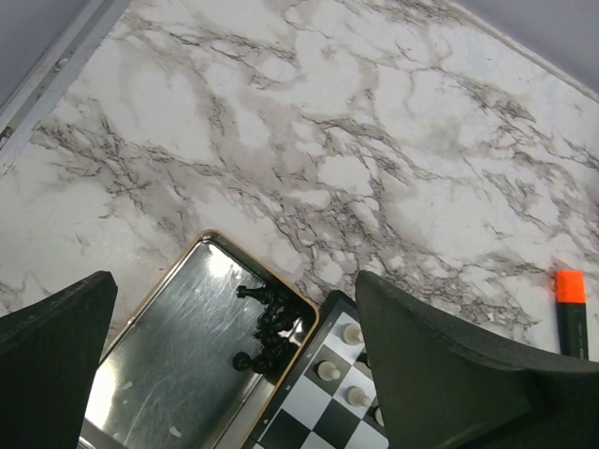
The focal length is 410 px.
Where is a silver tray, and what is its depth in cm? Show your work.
Pixel: (174, 399)
Edges: (127, 325), (263, 409)
Size in pixels = √((263 - 127)² + (409 - 325)²) = 160 px
Real size ≈ 13.1 cm
Depth = focal length · real size / size in pixels = 410 · 13.1 / 160 = 33.6 cm
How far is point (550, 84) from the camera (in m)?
0.47
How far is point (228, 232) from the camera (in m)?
0.36
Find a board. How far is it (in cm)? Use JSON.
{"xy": [309, 420], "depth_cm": 33.1}
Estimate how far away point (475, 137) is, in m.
0.43
